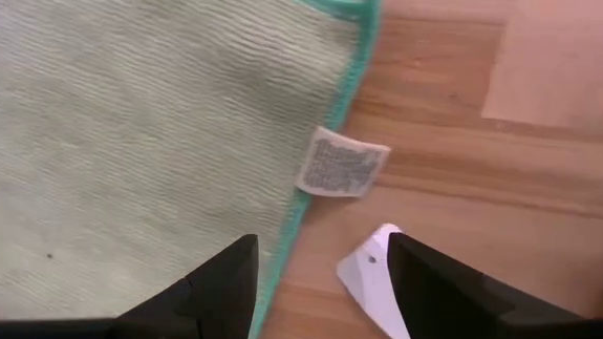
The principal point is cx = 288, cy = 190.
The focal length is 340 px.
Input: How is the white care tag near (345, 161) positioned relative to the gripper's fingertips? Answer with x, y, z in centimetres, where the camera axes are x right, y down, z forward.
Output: [1.0, -3.0, 2.8]
